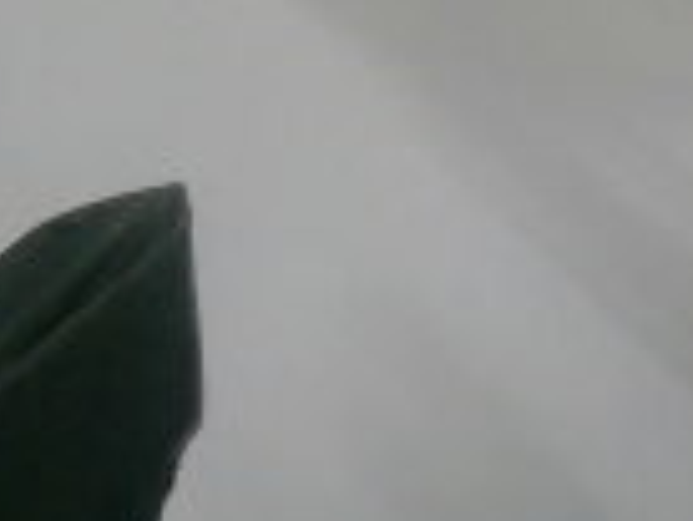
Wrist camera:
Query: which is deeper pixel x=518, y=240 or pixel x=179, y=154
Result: Pixel x=179, y=154.
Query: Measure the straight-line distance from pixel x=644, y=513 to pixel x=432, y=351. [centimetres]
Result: Approx. 4.9 centimeters.
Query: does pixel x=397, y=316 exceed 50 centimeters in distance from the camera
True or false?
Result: False.
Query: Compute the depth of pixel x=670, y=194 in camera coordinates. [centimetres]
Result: Approx. 21.2 centimeters.
